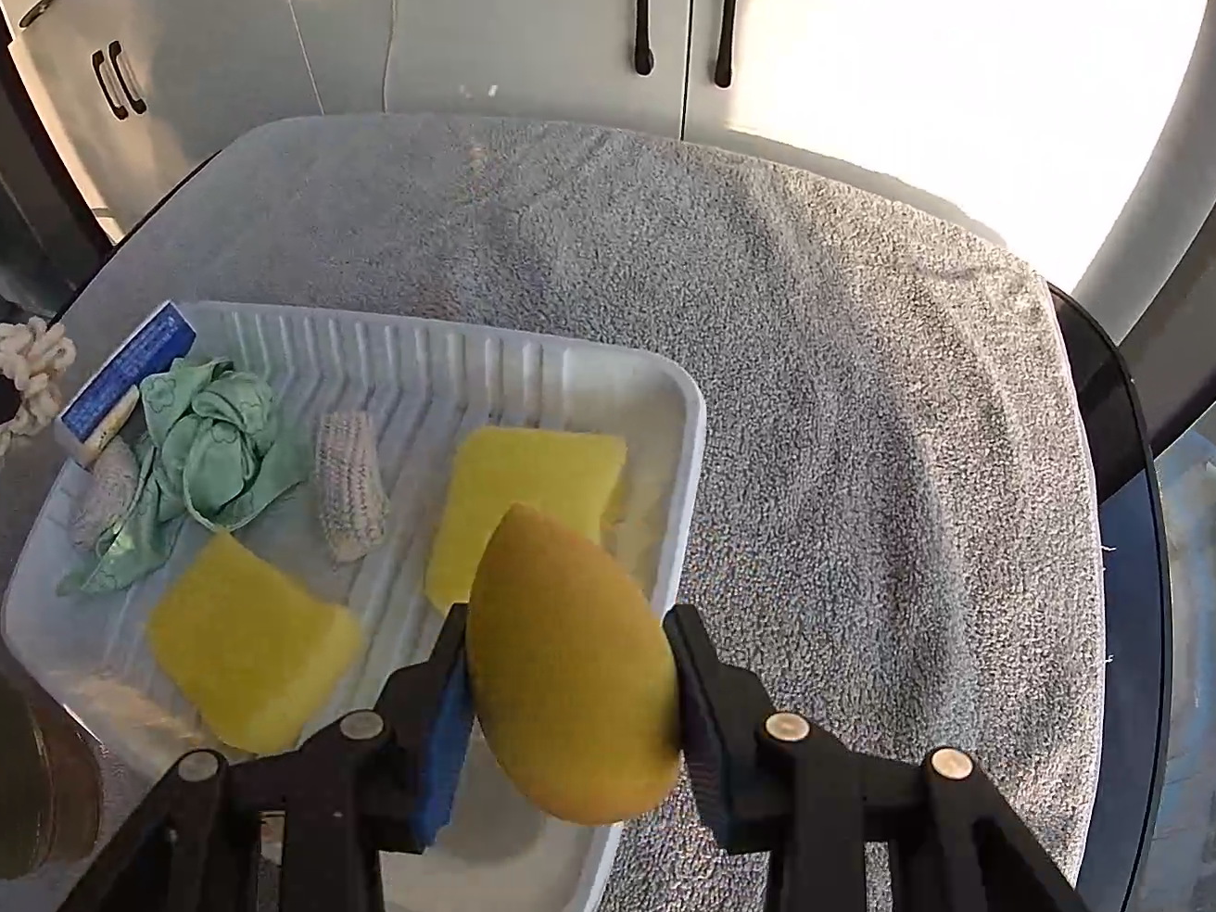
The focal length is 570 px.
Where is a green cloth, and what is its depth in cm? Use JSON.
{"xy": [217, 458], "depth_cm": 18.5}
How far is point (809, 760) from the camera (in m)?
0.069
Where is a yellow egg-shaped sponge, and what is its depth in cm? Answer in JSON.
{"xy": [572, 672], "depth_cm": 9.0}
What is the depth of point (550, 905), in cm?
11.9
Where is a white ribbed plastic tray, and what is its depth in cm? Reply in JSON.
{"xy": [511, 880], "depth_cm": 14.2}
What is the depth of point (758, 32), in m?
0.301
